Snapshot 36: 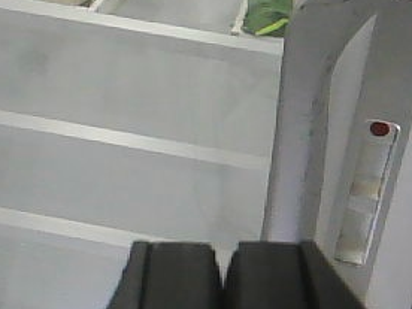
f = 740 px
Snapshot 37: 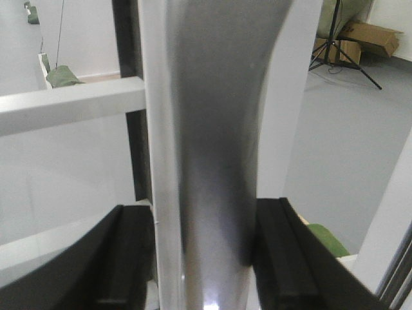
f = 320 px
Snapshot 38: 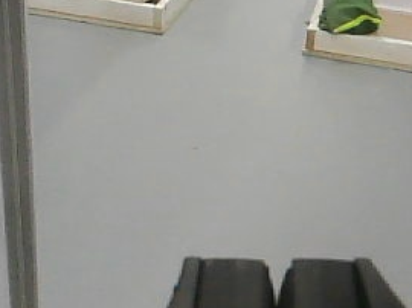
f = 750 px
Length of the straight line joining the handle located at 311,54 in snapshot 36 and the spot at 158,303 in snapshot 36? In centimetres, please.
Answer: 20.8
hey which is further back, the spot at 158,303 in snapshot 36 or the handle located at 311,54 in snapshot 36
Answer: handle located at 311,54 in snapshot 36
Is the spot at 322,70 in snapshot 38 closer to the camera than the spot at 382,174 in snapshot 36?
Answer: Nope
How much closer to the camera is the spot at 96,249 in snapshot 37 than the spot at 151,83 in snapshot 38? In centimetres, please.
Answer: 225.2
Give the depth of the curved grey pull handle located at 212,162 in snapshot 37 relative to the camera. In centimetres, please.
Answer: 9.3
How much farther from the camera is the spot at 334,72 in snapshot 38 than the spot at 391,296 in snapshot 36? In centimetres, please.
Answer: 209.5
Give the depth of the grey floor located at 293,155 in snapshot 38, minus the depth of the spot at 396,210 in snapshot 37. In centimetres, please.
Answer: 160.9
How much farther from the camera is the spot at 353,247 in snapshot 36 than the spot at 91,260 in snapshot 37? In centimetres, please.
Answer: 29.8
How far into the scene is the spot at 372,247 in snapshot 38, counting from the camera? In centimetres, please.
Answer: 171.6
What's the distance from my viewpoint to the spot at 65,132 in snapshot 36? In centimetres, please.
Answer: 38.0
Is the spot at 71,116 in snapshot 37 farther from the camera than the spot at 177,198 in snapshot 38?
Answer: Nope
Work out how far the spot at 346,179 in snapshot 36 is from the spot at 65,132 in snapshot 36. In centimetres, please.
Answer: 14.5
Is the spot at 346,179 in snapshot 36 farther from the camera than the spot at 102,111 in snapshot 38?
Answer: Nope
